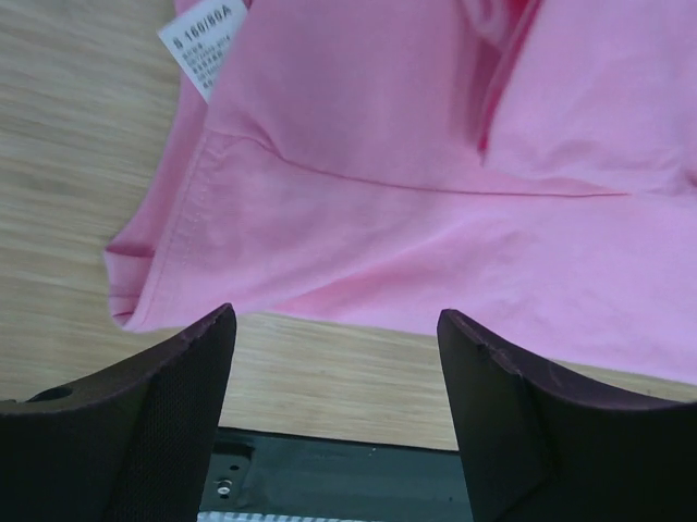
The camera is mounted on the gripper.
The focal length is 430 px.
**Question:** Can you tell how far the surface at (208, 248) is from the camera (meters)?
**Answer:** 0.201

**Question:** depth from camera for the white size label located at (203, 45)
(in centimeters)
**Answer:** 15.0

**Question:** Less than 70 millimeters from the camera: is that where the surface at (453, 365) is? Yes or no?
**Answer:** No

